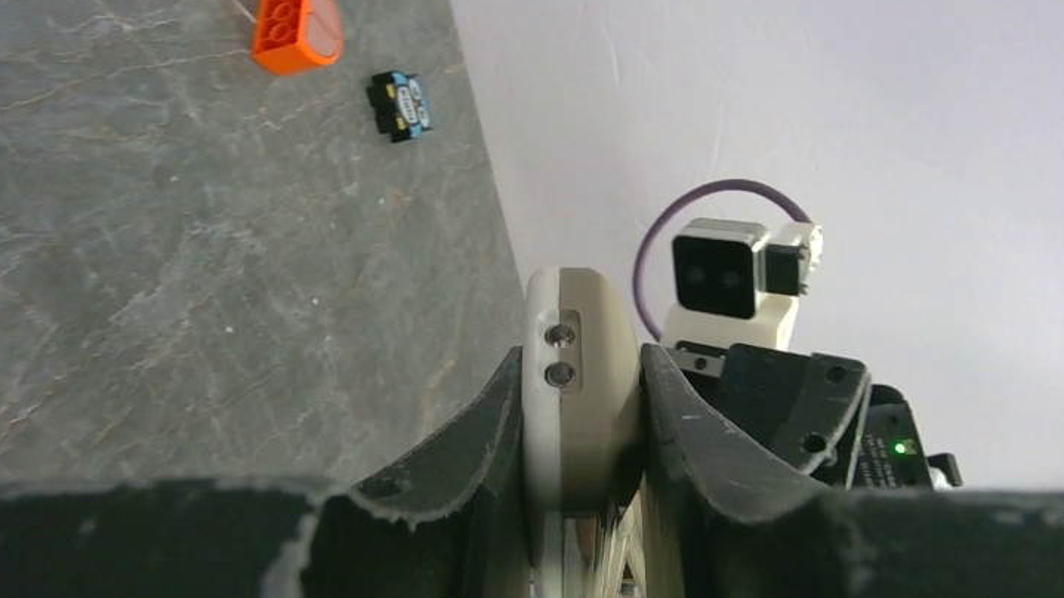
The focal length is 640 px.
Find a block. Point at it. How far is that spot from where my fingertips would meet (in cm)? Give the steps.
Where the fingertips would meet: at (589, 358), depth ~ 14.9 cm
Block: at (298, 43), depth ~ 36.2 cm
Ahead = object depth - fingertip depth = 36.2 - 14.9 = 21.3 cm
Right of the fingertips ~ -16.9 cm
Down from the fingertips ~ -15.3 cm
Straight-line distance = sqrt(ahead**2 + right**2 + down**2) = sqrt(21.3**2 + (-16.9)**2 + (-15.3)**2) = 31.2 cm
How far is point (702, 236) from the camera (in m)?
0.298
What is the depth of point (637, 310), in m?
0.801
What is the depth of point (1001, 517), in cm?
3.3
